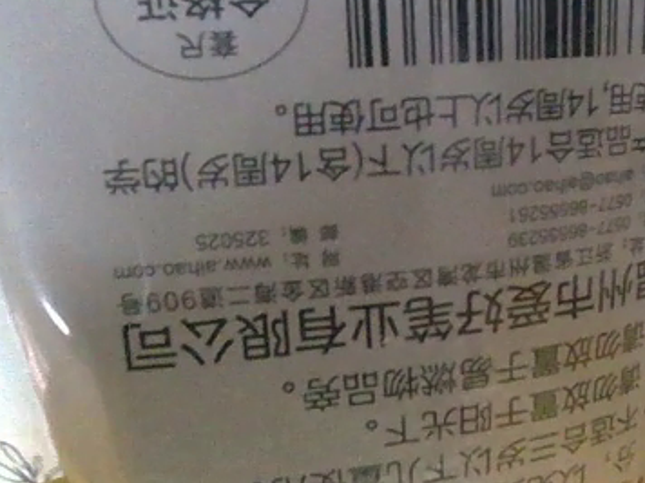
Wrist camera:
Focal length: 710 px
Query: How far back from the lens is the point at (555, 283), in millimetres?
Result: 64
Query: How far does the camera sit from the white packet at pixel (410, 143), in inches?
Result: 2.3
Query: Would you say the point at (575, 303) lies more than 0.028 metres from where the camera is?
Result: yes
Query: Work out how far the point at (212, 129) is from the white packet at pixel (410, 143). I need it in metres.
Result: 0.016
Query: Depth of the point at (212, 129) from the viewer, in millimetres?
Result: 58
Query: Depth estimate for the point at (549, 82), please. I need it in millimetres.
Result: 58
